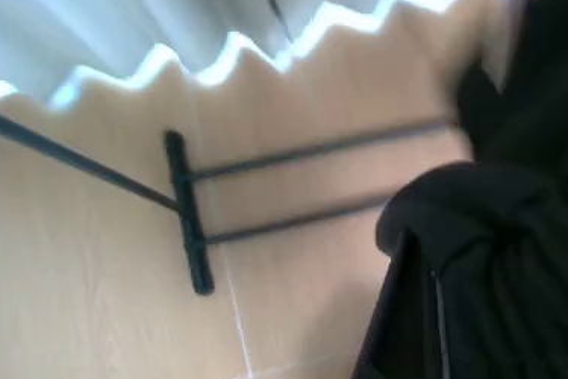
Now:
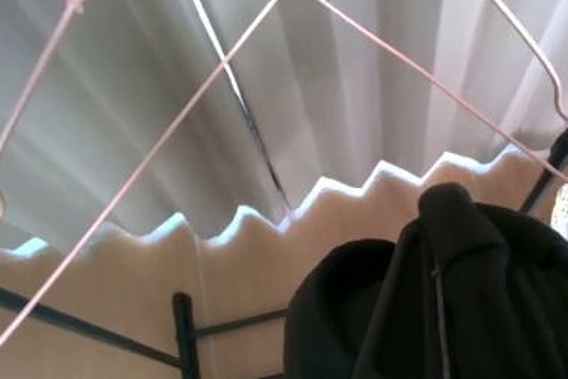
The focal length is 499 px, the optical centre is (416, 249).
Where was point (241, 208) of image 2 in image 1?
[233, 34]
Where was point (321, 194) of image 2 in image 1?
[327, 30]
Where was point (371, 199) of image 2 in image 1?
[383, 30]
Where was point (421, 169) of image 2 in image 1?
out of view
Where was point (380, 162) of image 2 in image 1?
out of view
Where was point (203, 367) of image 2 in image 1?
[202, 211]
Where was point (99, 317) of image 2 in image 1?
[85, 156]
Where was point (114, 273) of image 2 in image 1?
[96, 108]
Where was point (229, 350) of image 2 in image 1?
[229, 195]
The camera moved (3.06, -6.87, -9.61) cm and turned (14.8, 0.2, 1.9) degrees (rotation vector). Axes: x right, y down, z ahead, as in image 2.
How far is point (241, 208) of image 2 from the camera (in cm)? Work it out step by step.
Match in image 1: (233, 34)
Lens distortion: small
Corrected for the turn = (233, 34) rotated by (-14.8, -0.2, -1.9) degrees = (239, 180)
Parallax in y = 180 - 208 = -28 px
Pixels from centre = 180 - 249 = -69 px
Depth = (focal length · move down - pixels from centre · move ahead) / parallax = (499 · (-6.87) - (-69) · (-9.61)) / (-28) = (-3428.13 - 663.09) / (-28) = -4091.22 / (-28) = 146.1 cm
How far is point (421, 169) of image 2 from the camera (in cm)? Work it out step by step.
Match in image 1: out of view, so can't triangulate
Depth by eye ≈ 144.7 cm
